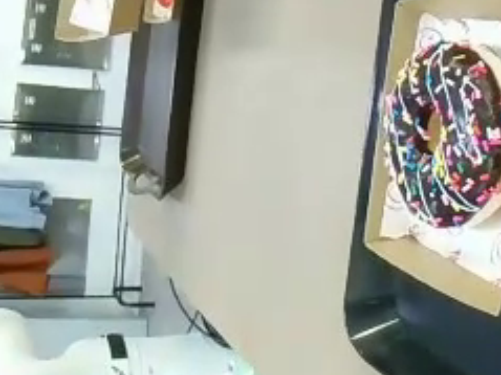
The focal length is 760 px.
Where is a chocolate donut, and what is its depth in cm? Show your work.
Pixel: (455, 181)
Opposite edges: (455, 45), (455, 227)
Size in pixels = 227 - 45 = 182 px
Real size ≈ 8.7 cm
Distance = focal length * real size / size in pixels = 760 * 8.7 / 182 = 36.3 cm
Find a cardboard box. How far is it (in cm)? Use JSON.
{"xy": [487, 3], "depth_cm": 34.5}
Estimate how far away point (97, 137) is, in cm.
440.5
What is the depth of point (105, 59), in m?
4.294
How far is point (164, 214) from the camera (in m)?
0.989
